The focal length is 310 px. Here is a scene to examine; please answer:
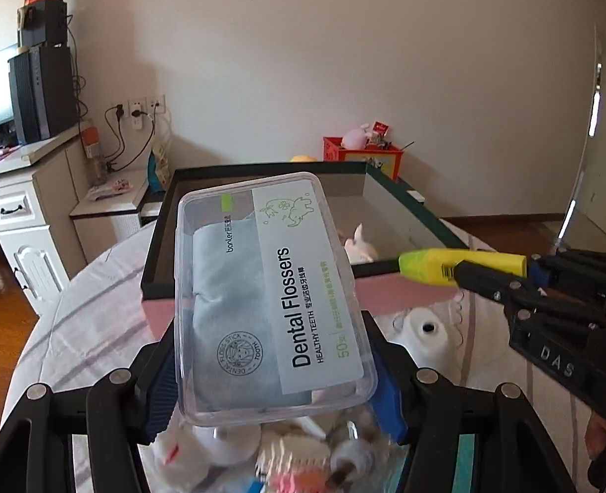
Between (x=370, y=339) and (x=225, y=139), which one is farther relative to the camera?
(x=225, y=139)

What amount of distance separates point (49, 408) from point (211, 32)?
4.505ft

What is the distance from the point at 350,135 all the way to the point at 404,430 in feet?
4.431

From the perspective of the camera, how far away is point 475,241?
0.377 m

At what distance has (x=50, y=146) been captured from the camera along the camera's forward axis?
74.1 cm

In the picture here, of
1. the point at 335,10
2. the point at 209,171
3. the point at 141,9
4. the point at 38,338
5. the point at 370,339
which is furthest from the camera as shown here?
the point at 335,10

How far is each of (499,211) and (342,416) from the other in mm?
2404

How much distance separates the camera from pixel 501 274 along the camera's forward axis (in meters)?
0.148

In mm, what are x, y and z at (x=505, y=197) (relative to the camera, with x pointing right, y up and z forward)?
(1561, 353, 1941)

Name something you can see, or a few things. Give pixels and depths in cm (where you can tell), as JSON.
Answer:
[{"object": "pink storage box", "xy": [386, 292], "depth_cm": 24.9}, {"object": "highlighter", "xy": [433, 265], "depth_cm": 19.4}, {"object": "white thread cone", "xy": [426, 342]}, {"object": "pink-and-white block toy", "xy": [297, 470], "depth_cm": 12.3}]

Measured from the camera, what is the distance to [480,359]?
215 mm

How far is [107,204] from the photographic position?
96.4 centimetres

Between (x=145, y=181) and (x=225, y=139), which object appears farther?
(x=225, y=139)

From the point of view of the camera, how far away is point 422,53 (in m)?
1.257

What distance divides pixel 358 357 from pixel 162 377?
2.35 inches

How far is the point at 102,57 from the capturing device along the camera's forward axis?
91.4 cm

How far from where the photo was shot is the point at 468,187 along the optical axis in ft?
5.876

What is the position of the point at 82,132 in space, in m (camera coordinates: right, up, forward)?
(-0.911, 0.478, 0.967)
